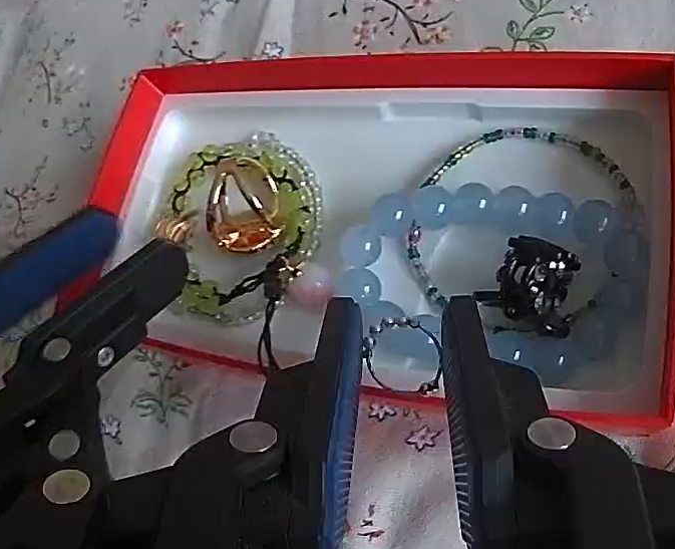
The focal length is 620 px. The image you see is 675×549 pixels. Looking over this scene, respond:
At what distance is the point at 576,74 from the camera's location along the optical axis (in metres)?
0.157

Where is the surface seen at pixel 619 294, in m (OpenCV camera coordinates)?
(0.070, 0.007, 0.144)

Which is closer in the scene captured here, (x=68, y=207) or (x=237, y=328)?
(x=237, y=328)

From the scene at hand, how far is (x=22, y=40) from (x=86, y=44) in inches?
4.60

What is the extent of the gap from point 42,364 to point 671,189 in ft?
0.523

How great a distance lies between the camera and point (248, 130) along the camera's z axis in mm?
212

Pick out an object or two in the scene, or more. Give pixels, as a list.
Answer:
- blue bracelet [474,209]
- small beaded ring [401,353]

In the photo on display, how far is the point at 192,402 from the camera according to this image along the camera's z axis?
0.763 ft

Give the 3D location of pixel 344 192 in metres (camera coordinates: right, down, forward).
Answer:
(0.002, -0.026, 0.191)

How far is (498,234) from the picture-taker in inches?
6.63

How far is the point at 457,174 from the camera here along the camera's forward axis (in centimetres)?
17.8

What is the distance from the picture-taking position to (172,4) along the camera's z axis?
0.312m

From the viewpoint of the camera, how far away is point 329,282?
0.585ft

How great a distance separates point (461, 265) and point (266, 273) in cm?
5.6

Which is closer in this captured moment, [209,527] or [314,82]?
[209,527]

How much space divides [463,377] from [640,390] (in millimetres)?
64

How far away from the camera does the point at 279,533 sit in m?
0.075
